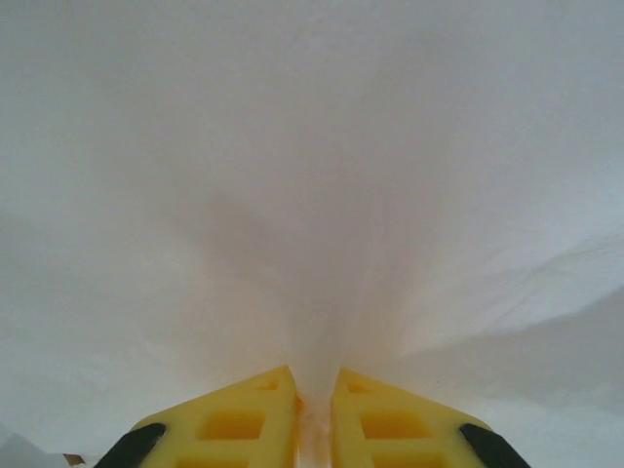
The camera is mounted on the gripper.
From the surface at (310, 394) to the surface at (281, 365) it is 0.011 m.
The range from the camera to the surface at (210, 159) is 0.080 m.
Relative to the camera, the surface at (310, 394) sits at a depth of 0.092 m.
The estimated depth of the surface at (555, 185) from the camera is 0.083 m.
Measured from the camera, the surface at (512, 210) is 0.084 m away.
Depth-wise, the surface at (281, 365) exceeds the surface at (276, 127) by 0.021 m.
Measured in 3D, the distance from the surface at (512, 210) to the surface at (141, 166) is 0.081 m.
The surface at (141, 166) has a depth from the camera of 0.081 m.
